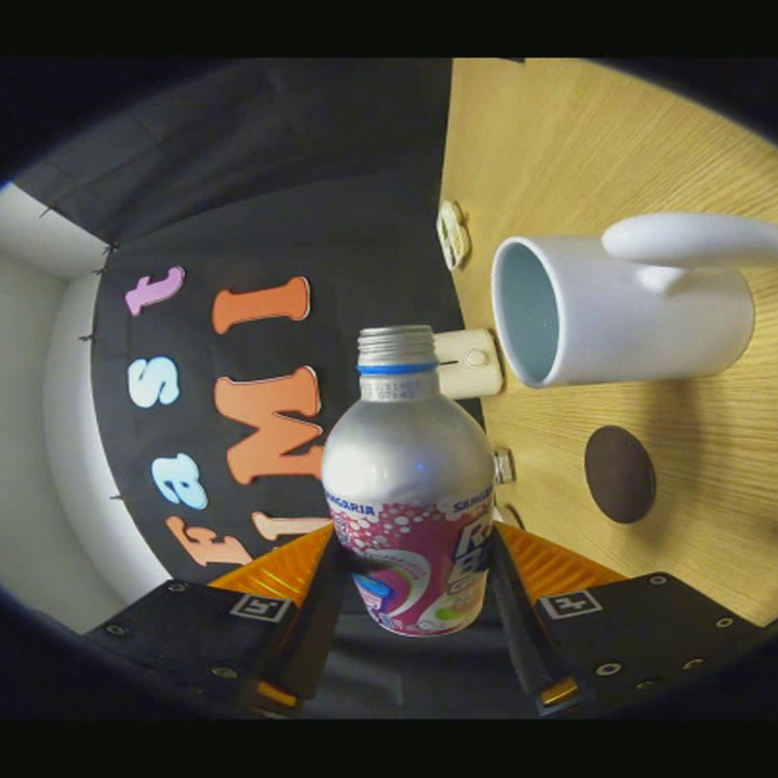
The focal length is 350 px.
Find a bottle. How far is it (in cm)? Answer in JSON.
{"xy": [408, 452], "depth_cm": 10.2}
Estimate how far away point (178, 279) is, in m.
0.692
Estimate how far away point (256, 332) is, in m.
0.725
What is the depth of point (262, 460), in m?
0.783
